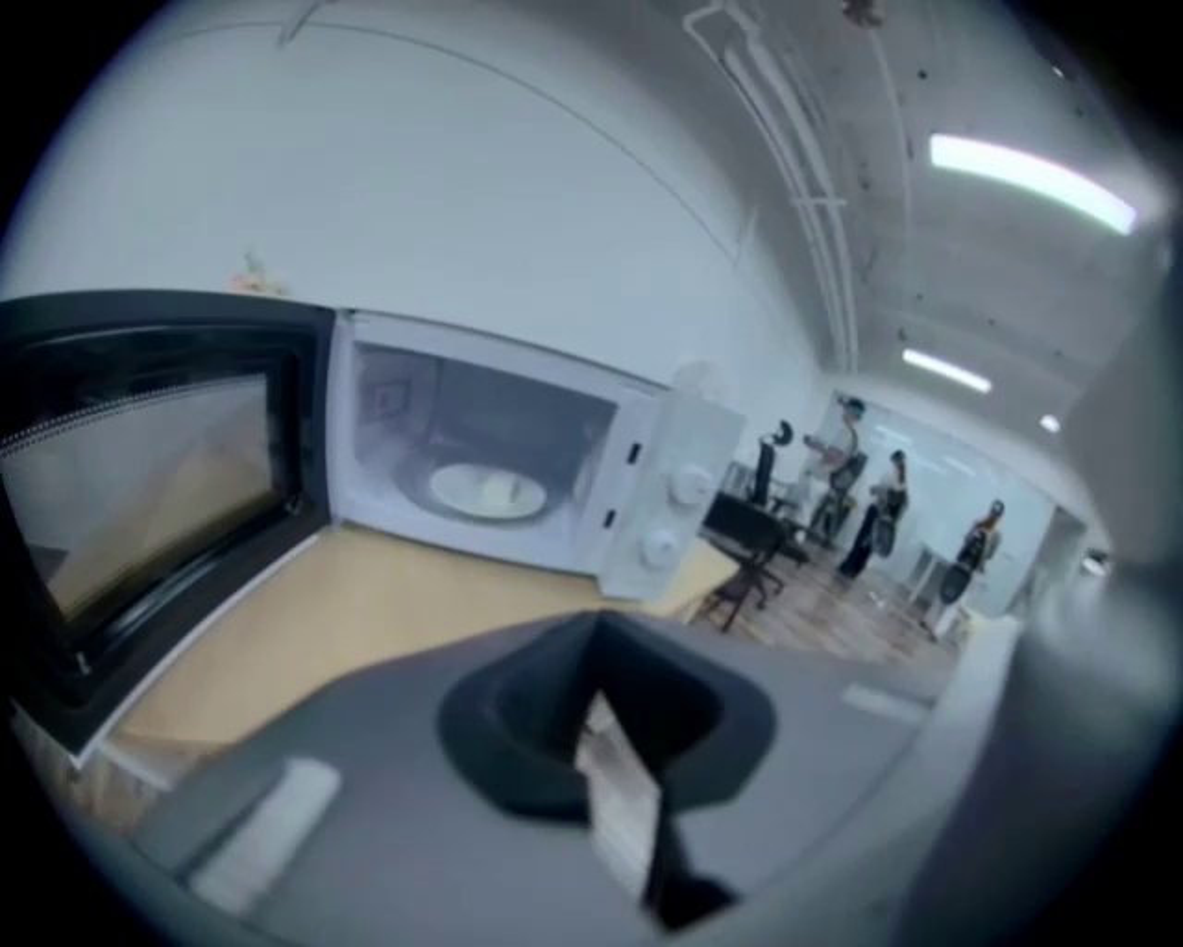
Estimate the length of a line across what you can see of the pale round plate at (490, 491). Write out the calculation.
Actual span ~ 15.2 cm
Edges: (427, 483), (544, 502)
Span in the image = sqrt((544 - 427)**2 + (502 - 483)**2) = 119 px
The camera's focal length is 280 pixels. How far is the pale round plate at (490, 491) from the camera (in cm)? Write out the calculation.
Distance from the camera = focal length * actual span / span in the image = 280 * 15.2 / 119 = 35.8 cm
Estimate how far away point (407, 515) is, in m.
0.279
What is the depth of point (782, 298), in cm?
203.4
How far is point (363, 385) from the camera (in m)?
0.248
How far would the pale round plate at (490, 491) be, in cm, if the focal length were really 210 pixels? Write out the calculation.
Distance from the camera = focal length * actual span / span in the image = 210 * 15.2 / 119 = 26.8 cm
